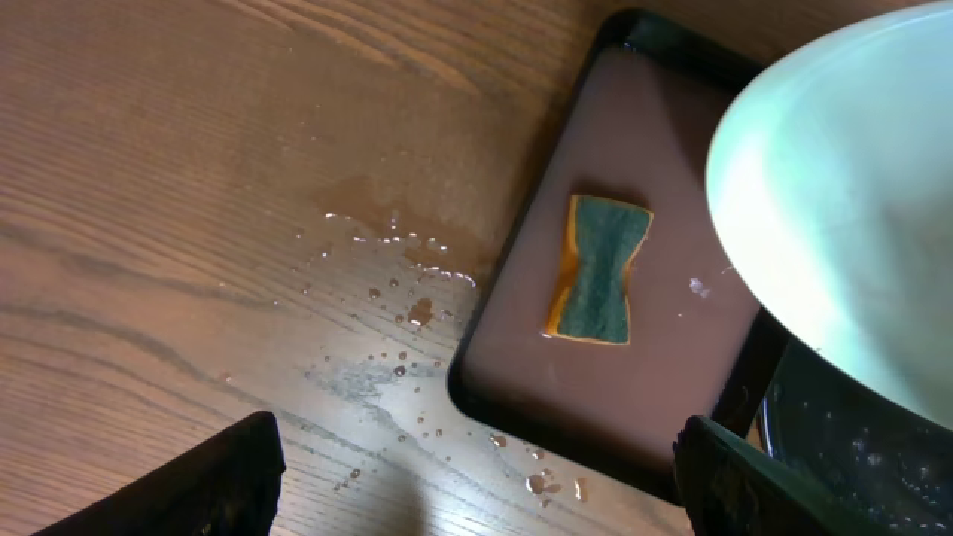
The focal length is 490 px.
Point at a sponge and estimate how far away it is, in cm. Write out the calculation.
Position in the image: (606, 225)
Opposite edges: (585, 342), (612, 200)
Size in pixels = sqrt((612 - 585)**2 + (342 - 200)**2) = 145 px
Actual size ~ 9.1 cm
Distance from the camera = focal length * actual size / size in pixels = 490 * 9.1 / 145 = 30.8 cm
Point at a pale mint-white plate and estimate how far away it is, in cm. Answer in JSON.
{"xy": [831, 154], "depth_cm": 17.6}
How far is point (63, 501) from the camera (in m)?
0.335
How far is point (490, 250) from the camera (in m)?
0.334
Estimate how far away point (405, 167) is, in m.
0.331
